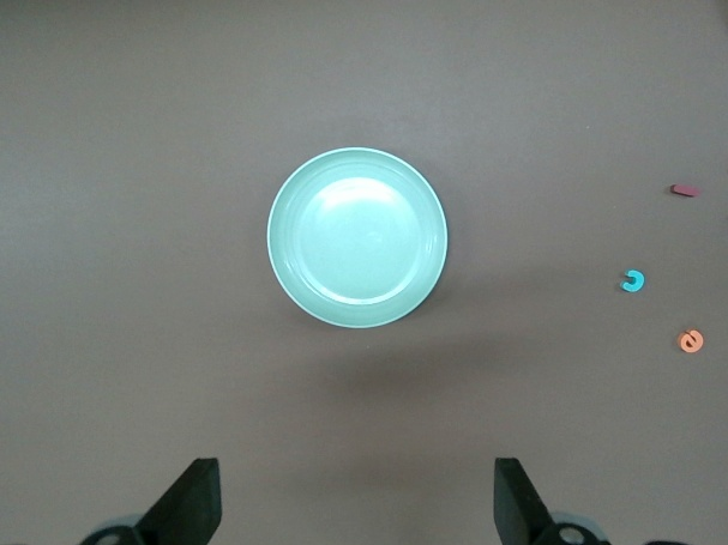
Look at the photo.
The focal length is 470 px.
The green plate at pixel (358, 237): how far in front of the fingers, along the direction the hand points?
36.9 cm
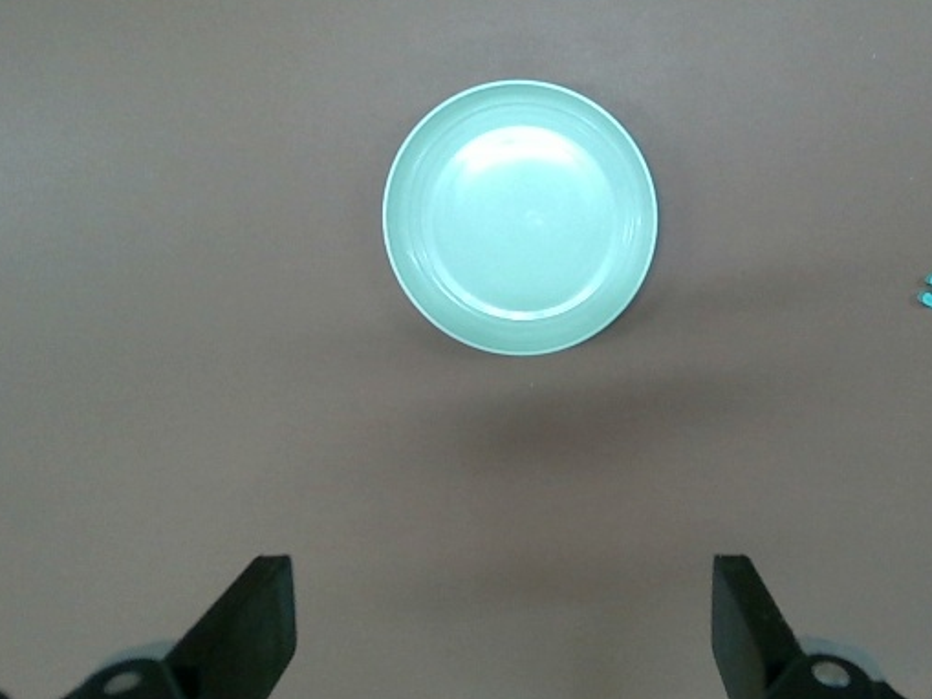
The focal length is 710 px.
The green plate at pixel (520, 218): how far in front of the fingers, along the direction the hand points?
37.0 cm
